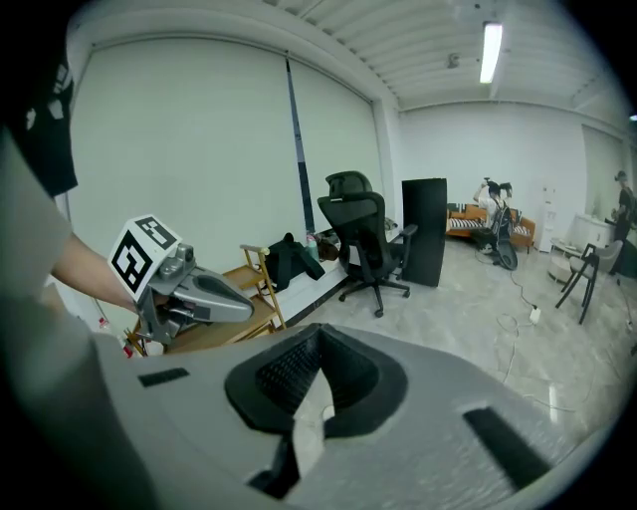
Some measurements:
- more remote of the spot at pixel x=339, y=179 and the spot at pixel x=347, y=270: the spot at pixel x=347, y=270
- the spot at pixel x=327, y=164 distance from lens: 1.53 m
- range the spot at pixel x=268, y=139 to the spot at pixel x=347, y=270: 1.28 m
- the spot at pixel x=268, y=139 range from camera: 1.05 m
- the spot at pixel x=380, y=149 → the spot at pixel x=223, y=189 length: 2.65 m
